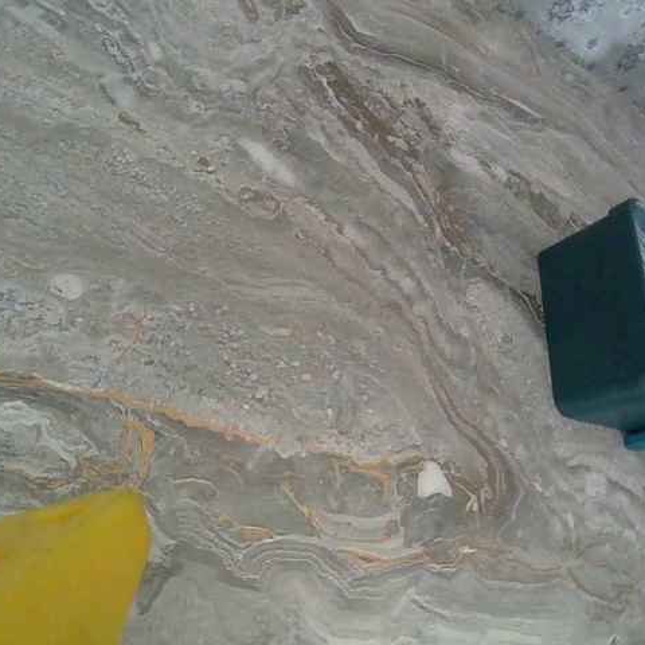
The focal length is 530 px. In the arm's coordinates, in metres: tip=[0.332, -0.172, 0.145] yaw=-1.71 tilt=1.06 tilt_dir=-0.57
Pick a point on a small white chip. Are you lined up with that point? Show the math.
Small white chip: pixel (432, 480)
Going straight down, the gripper lands at: (190, 552)
Error right in the picture ≈ 0.111 m
Error up in the picture ≈ 0.038 m
Picture right, in the arm's axes = (cos(yaw), sin(yaw)) = (cos(-1.71), sin(-1.71)) = (-0.139, -0.990)
Picture up, in the arm's axes = (-sin(yaw), cos(yaw)) = (0.990, -0.139)
Move = error right × picture right + error up × picture up = 0.111 × (-0.139, -0.990) + 0.038 × (0.990, -0.139) = (0.022, -0.115) m
Target = tip + move = (0.332, -0.172) + (0.022, -0.115) = (0.354, -0.287) m
Length of the move = √(0.022² + (-0.115)²) = 0.117 m
Lined up (within 0.02 m)? 0.117 ≥ 0.02, so no
